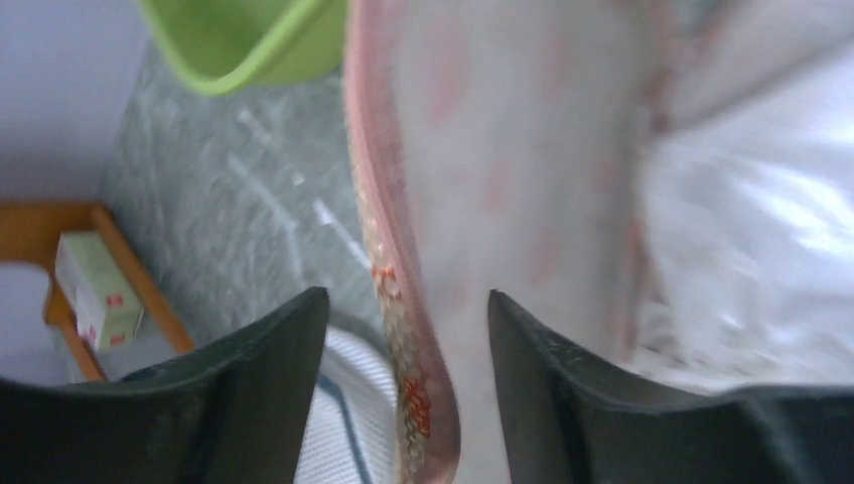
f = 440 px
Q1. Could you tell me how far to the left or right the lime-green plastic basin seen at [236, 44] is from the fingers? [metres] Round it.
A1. left: 0.13 metres

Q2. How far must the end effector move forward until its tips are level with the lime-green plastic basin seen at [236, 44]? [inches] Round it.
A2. 9 inches

